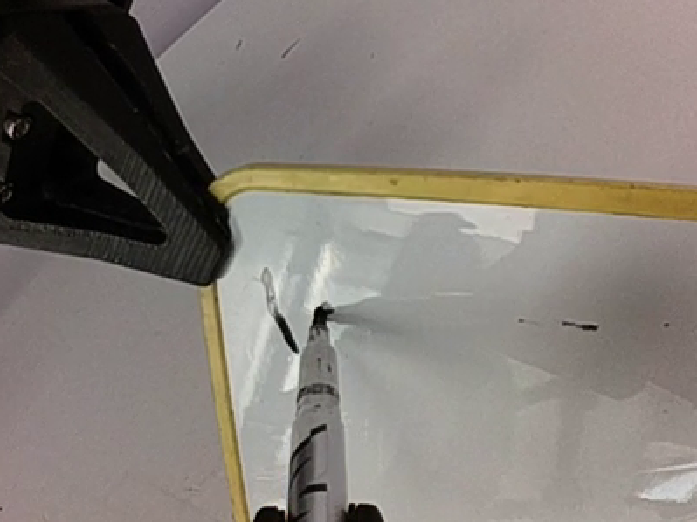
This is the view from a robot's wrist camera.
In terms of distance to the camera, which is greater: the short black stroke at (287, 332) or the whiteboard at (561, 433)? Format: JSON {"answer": "short black stroke"}
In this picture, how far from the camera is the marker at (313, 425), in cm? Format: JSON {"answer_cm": 10.9}
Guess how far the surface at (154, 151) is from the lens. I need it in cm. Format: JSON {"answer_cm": 14.1}
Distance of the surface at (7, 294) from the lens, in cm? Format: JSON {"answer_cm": 43.7}
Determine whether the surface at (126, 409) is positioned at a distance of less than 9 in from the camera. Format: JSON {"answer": false}
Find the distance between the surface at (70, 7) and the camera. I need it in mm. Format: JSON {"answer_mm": 141}
